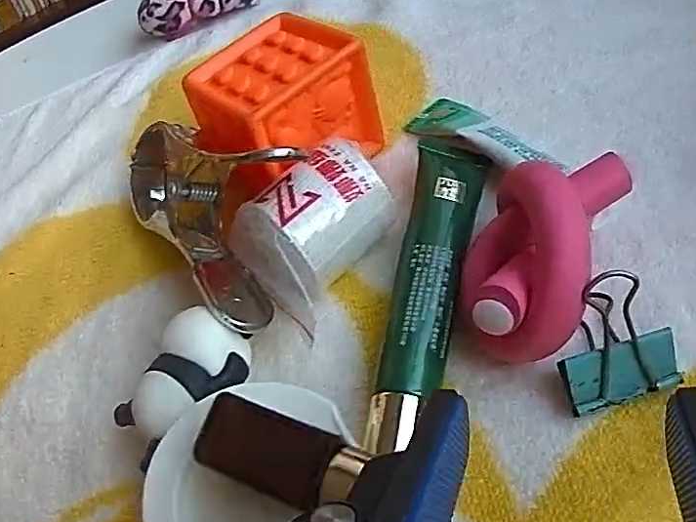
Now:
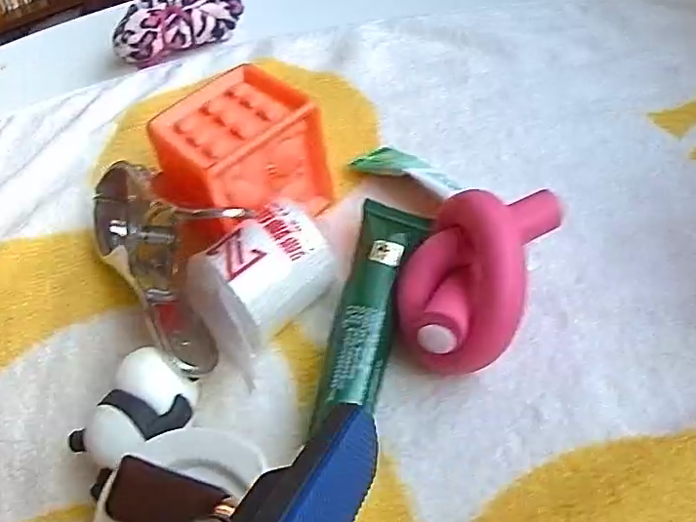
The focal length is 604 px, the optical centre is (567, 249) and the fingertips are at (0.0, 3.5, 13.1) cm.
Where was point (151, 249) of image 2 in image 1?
[194, 208]
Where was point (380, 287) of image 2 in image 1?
[445, 224]
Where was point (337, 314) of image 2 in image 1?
[401, 256]
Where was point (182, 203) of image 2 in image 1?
[225, 152]
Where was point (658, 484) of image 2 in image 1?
out of view
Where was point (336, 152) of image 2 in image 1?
[383, 97]
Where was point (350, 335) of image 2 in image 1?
[419, 274]
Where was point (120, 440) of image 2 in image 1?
[171, 407]
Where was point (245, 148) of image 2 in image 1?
[289, 91]
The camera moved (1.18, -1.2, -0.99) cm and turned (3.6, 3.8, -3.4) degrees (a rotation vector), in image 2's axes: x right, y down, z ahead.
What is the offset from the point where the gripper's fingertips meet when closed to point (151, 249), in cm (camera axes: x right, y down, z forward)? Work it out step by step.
Match in image 1: (194, 208)
Lens distortion: too large to triangulate
Estimated depth ≈ 18.3 cm
Right of the camera ≈ -15.2 cm
Down from the camera ≈ 0.0 cm
Offset = (right, down, depth) - fingertips = (-15.2, 0.0, 18.3) - (0.0, 3.5, 13.1) = (-15.2, -3.5, 5.2) cm
Is that point where the fingertips would close? no
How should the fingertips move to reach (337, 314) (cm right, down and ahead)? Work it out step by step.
Match in image 1: (401, 256)
Lens distortion: too large to triangulate
Estimated depth ≈ 19.1 cm
Right of the camera ≈ -7.7 cm
Down from the camera ≈ 2.2 cm
Offset = (right, down, depth) - fingertips = (-7.7, 2.2, 19.1) - (0.0, 3.5, 13.1) = (-7.7, -1.3, 6.0) cm
Is that point where the fingertips would close? no
